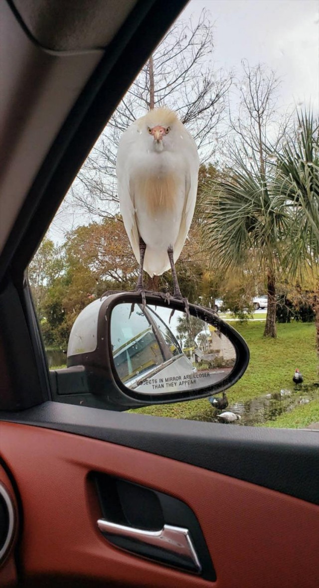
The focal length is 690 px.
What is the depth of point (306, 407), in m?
0.803
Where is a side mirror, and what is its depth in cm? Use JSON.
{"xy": [152, 352], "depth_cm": 91.7}
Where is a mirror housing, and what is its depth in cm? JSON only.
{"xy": [104, 371], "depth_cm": 94.7}
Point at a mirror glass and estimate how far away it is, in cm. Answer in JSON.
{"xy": [167, 350], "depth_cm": 90.0}
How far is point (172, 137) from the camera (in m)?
0.878
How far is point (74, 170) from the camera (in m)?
0.867
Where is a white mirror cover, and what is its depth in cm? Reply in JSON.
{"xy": [84, 330], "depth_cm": 93.8}
